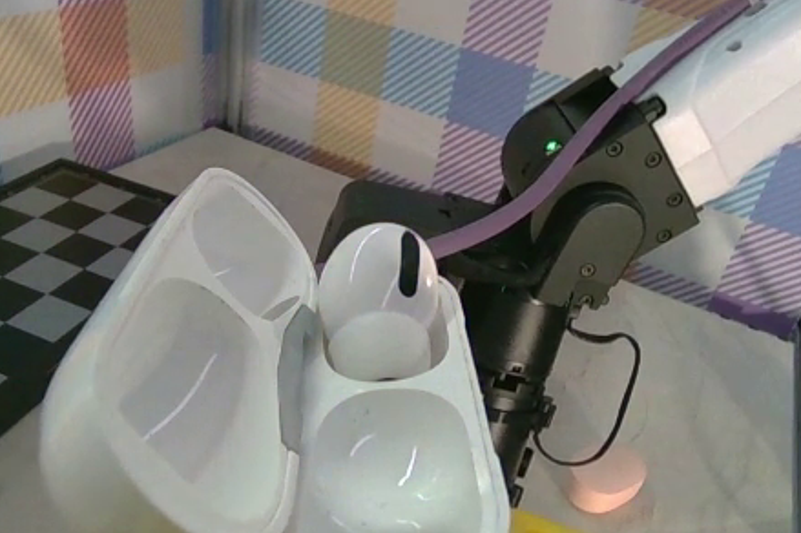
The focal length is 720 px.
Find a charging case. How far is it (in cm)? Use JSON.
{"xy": [208, 440], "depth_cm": 5.7}
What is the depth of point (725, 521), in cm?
49.2
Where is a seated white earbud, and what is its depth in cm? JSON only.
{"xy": [378, 282], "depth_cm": 8.3}
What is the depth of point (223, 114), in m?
0.95
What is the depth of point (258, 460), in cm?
6.1
